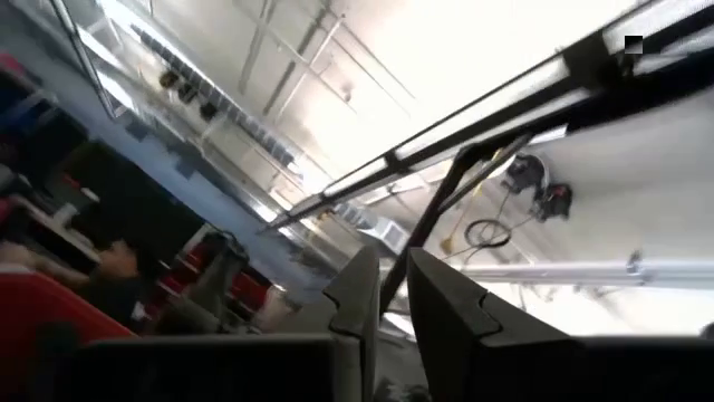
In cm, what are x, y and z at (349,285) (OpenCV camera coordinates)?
(-0.2, 1.7, 7.8)

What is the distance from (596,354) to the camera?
0.114 feet

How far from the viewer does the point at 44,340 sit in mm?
478

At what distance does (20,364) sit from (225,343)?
0.62 meters

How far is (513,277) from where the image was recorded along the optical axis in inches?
132.86

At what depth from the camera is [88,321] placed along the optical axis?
52.9 cm

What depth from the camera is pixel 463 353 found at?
0.210ft

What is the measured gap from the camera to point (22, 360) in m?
0.46

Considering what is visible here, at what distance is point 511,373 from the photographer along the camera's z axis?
0.05m

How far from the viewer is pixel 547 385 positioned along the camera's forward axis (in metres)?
0.04

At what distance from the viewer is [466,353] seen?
62 mm

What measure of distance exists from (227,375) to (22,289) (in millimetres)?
658

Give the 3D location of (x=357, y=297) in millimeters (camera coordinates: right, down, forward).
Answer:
(0, 19, 72)

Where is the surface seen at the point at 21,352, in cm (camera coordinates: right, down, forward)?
(-43.6, 19.1, 46.2)

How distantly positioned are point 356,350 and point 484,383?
0.073 ft

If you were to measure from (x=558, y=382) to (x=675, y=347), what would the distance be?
1.1 cm
